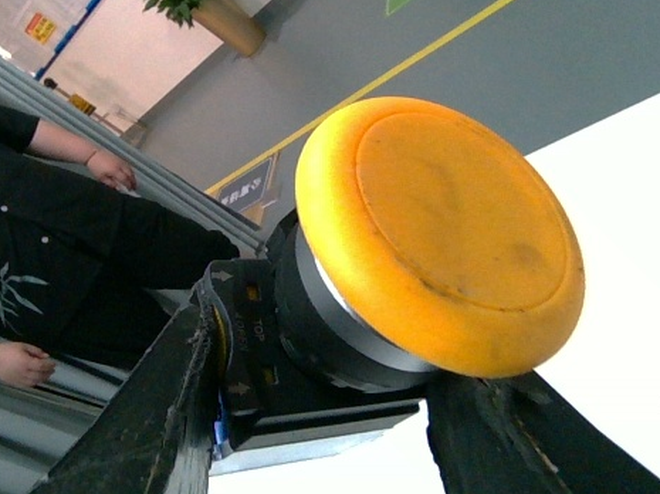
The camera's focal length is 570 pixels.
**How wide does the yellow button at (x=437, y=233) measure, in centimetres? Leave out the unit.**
4.0

